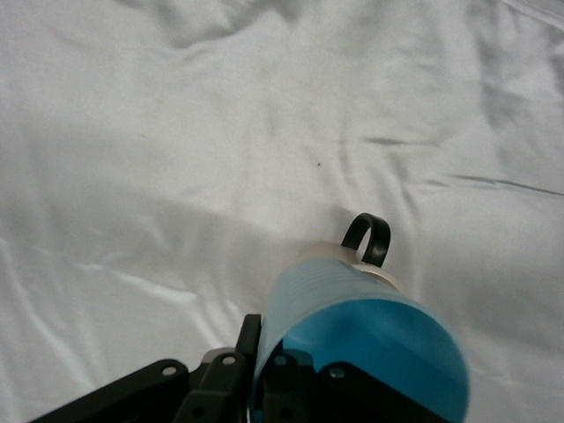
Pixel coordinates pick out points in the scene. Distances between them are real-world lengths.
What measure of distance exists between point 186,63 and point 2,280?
253 millimetres

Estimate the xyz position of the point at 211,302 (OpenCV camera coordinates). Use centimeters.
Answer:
(-6.9, 8.3, 32.2)

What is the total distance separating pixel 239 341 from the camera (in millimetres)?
136

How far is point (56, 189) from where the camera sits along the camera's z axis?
294mm

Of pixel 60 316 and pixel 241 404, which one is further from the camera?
pixel 60 316

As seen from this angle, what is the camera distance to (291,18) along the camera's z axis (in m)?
0.287

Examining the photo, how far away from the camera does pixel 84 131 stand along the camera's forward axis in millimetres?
289

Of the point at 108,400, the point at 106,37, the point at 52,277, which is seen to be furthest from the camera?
the point at 52,277

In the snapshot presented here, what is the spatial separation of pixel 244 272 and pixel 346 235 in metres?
0.101

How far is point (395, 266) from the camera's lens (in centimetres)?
33.1

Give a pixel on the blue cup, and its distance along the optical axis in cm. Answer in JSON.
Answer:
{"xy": [328, 286], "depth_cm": 14.0}

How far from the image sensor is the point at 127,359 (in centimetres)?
32.5

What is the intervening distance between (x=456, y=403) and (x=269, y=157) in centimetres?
22.7

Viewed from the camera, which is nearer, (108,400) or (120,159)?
(108,400)

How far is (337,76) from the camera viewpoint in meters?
0.298

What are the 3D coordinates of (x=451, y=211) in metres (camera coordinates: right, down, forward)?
(0.160, -0.003, 0.327)

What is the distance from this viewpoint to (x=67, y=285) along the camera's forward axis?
308 millimetres

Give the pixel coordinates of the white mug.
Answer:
(367, 237)

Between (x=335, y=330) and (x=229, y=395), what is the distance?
0.119 m
